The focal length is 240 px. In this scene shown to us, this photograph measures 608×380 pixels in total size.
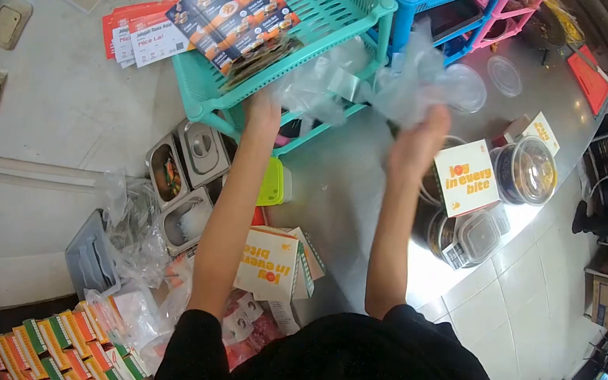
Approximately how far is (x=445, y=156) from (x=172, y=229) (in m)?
0.618

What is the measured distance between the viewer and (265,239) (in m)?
0.378

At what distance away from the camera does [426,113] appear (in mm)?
284

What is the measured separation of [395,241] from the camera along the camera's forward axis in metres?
0.306

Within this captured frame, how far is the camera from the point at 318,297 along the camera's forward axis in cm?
57.7

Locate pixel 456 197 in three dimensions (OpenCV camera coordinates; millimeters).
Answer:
(244, 15, 334)

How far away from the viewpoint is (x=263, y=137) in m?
0.331

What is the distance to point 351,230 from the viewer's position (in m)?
0.545

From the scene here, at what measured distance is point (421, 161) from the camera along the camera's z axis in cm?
27.7

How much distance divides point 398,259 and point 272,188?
27.1cm

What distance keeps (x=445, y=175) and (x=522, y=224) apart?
383mm

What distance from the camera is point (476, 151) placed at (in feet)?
1.071

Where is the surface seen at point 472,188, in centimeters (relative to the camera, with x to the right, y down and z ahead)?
(27.3, 0.0, 32.6)

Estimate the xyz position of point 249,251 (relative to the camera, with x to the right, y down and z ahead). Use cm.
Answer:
(-8.8, 10.0, 38.0)

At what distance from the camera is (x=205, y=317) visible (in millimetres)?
235

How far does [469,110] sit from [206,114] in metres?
0.585
